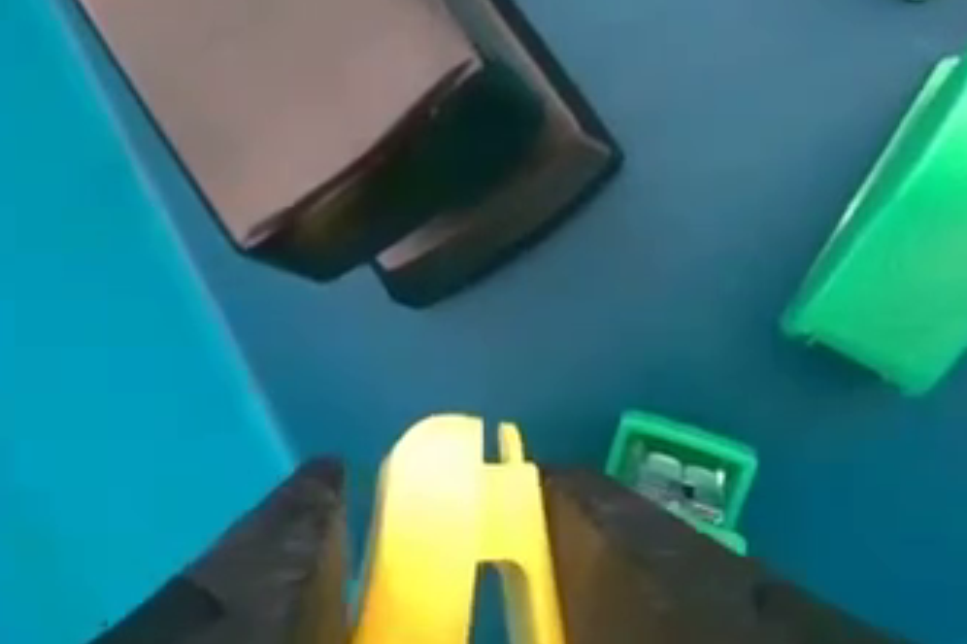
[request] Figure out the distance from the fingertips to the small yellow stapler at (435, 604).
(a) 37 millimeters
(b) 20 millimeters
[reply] b
